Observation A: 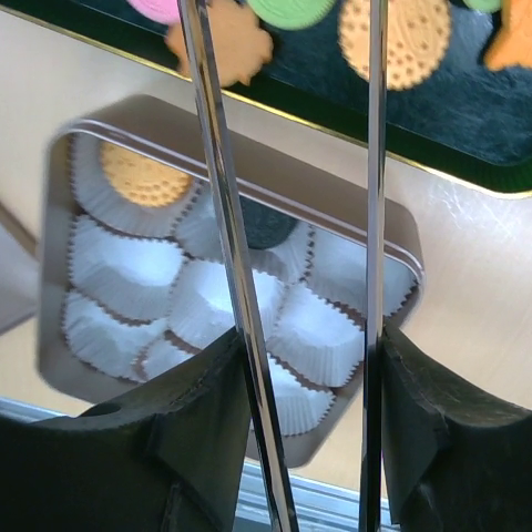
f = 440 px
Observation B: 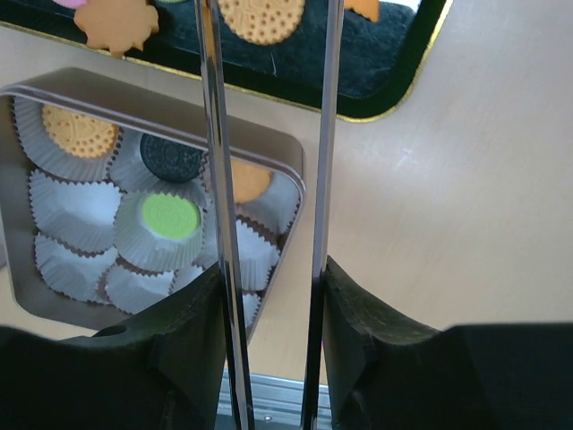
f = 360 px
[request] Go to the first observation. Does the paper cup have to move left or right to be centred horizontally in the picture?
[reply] right
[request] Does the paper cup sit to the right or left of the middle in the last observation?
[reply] left
